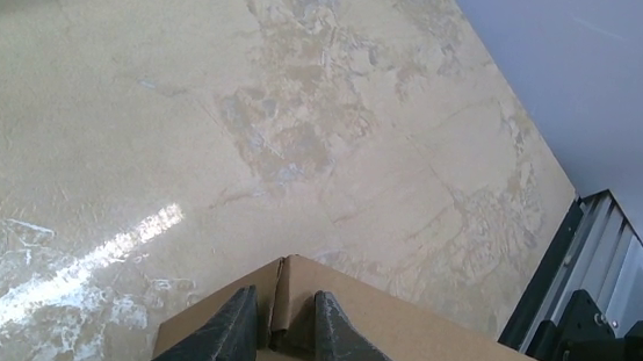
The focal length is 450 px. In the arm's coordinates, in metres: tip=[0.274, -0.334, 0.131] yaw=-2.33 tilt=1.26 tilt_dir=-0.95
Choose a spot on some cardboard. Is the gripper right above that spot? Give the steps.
Cardboard: at (454, 359)
Where the gripper would land: (285, 301)
Gap right in the picture ≈ 0.072 m
Gap up in the picture ≈ -0.016 m
Picture right, in the arm's axes = (cos(yaw), sin(yaw)) = (cos(-2.33), sin(-2.33)) = (-0.688, -0.725)
Picture up, in the arm's axes = (-sin(yaw), cos(yaw)) = (0.725, -0.688)
Move = gap right * picture right + gap up * picture up = 0.072 * (-0.688, -0.725) + (-0.016) * (0.725, -0.688) = (-0.061, -0.041) m
New position = tip + move = (0.274, -0.334) + (-0.061, -0.041) = (0.213, -0.375) m
Distance to move = sqrt((-0.061)^2 + (-0.041)^2) = 0.073 m
Lined up (within 0.02 m)? 0.073 >= 0.02, so no
